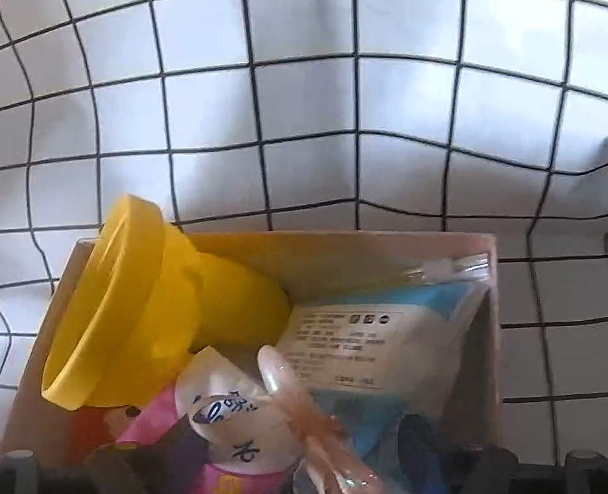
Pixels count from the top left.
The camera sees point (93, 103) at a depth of 0.233 m.
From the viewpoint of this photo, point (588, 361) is 0.192 m away.
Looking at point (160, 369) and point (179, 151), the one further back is point (179, 151).
